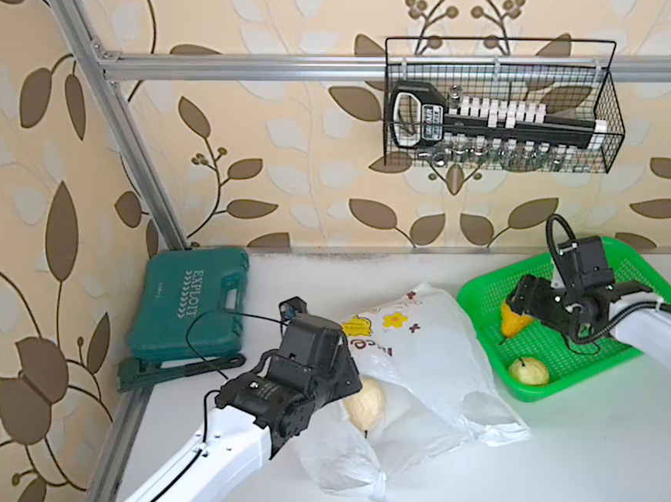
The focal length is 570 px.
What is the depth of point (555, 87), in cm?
96.3
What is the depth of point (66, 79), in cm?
89.7
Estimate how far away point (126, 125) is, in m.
1.021
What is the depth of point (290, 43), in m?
0.929
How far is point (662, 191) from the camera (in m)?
1.148
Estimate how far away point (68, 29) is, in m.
0.879
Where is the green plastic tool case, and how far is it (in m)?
(190, 306), 1.082 m
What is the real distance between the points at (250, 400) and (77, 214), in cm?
57.2
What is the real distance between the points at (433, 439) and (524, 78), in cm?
60.6
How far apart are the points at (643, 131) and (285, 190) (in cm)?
69.7
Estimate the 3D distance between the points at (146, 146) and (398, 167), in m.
0.480
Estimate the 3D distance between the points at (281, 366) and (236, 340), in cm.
45.3
